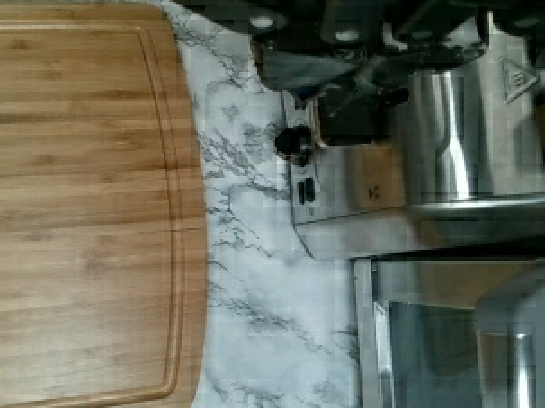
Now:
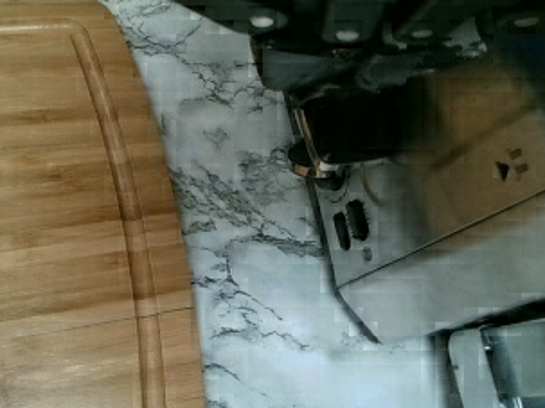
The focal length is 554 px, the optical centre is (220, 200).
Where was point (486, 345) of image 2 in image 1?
[373, 269]
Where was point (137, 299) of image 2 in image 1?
[172, 219]
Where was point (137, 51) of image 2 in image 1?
[181, 42]
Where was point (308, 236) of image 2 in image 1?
[283, 186]
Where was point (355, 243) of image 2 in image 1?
[306, 202]
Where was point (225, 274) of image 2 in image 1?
[226, 206]
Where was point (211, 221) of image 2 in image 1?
[221, 171]
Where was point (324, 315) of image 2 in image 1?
[285, 238]
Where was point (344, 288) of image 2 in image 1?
[297, 226]
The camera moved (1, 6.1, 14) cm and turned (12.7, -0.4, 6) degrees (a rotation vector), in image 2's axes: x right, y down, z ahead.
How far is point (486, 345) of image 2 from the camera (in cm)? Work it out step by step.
Match in image 1: (373, 269)
Lens distortion: small
Without the rotation = (373, 269) rotated by (-12.7, 0.4, -6) degrees = (399, 382)
Disparity in x = 399 - 486 = -87 px
Pixels from centre = 399 - 220 = 179 px
Depth = (focal length * move right - pixels from centre * move ahead) / disparity = (554 * 1 - 179 * 14) / (-87) = (554 - 2506) / (-87) = -1952 / (-87) = 22.4 cm
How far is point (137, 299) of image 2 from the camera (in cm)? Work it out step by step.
Match in image 1: (172, 219)
Lens distortion: small
Without the rotation = (172, 219) rotated by (-12.7, 0.4, -6) degrees = (183, 350)
Disparity in y = 350 - 299 = 51 px
Pixels from centre = 350 - 200 = 150 px
Depth = (focal length * move down - pixels from centre * move ahead) / disparity = (554 * 6.1 - 150 * 14) / 51 = (3379.4 - 2100) / 51 = 1279.4 / 51 = 25.1 cm
